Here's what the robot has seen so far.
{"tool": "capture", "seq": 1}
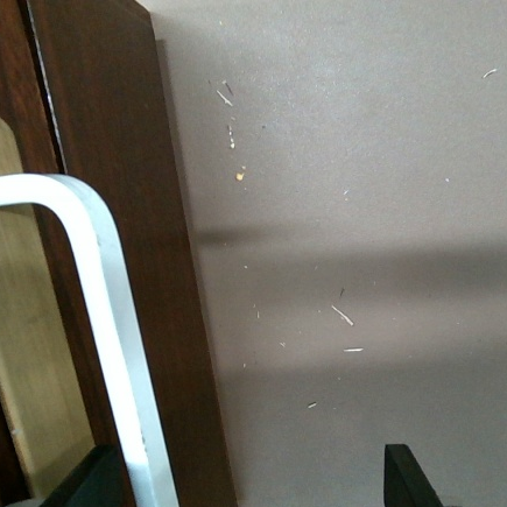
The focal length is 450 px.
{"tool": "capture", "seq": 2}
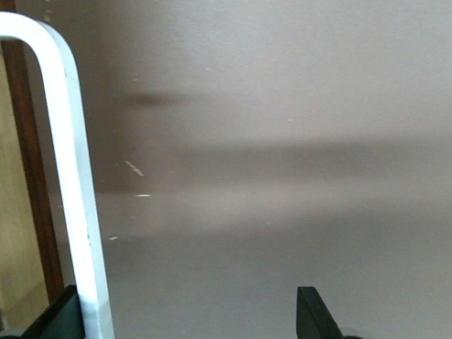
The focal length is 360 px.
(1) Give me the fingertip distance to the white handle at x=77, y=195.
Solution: 73 mm
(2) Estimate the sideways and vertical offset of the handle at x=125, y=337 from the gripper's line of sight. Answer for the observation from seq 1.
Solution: left 34 mm / up 50 mm
